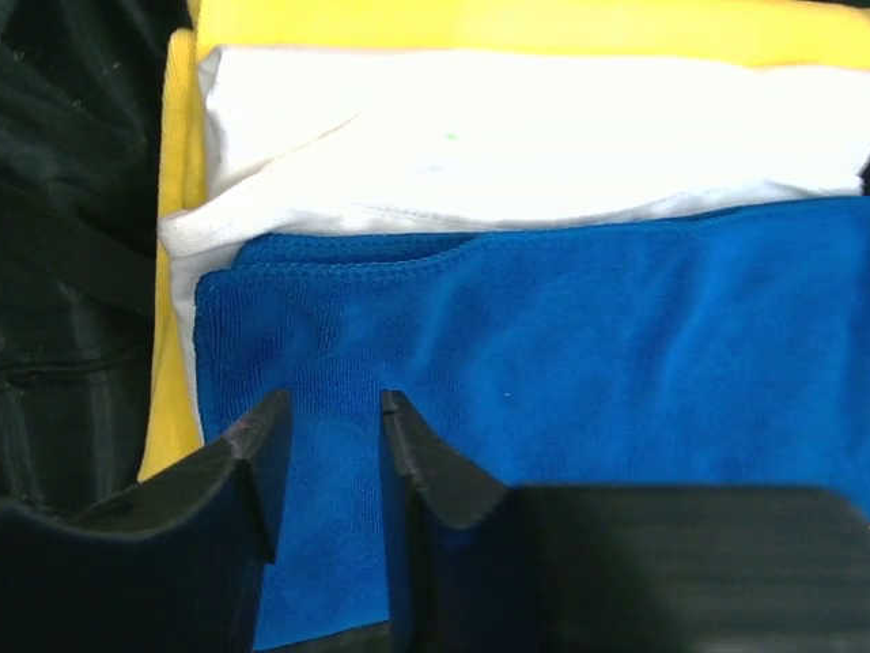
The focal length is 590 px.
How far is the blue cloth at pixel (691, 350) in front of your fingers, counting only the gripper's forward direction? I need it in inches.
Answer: ~2.1 in.
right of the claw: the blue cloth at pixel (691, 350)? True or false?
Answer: True.
